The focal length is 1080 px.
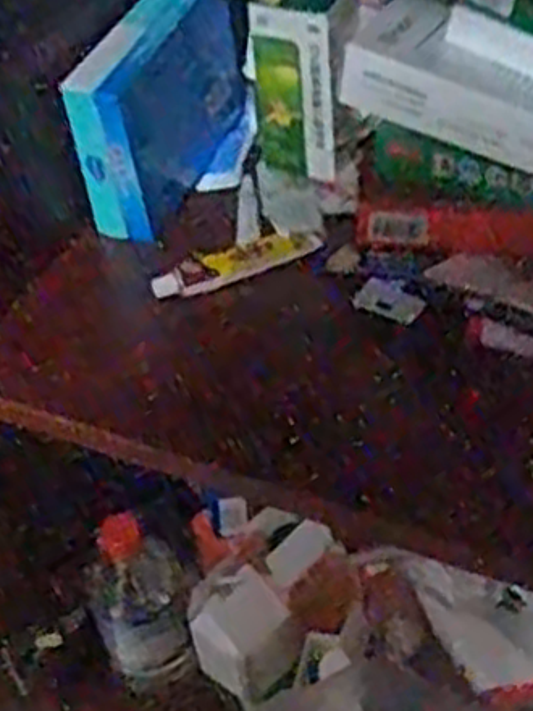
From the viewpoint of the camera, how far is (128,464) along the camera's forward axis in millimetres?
734

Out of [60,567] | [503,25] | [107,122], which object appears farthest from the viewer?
[60,567]

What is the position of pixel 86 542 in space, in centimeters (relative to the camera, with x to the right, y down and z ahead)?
(-12.6, 13.1, 75.6)

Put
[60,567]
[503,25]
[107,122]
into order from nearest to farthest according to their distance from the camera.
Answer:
[503,25]
[107,122]
[60,567]

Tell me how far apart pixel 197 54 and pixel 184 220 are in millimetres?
104

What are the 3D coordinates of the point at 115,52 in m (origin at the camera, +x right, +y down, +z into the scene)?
(-0.085, -0.170, 0.674)

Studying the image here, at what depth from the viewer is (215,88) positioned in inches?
28.71

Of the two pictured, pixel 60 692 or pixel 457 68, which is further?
pixel 60 692

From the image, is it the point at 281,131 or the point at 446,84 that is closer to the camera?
the point at 446,84

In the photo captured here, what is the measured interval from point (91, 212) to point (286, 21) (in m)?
0.166

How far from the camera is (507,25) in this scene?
603mm

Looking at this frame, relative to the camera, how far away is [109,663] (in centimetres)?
79.4

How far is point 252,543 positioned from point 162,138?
280 mm

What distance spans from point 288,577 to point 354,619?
0.056 m

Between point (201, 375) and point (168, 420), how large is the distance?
0.129 feet

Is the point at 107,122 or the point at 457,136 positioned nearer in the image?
the point at 457,136

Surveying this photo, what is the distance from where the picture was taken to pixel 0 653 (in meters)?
0.766

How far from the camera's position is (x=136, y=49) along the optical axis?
677 millimetres

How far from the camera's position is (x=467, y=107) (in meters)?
0.615

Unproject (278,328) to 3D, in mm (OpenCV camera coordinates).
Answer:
(8, -15, 695)

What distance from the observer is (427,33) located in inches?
24.50

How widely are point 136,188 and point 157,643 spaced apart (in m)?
0.327

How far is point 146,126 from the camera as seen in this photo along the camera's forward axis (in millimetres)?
707
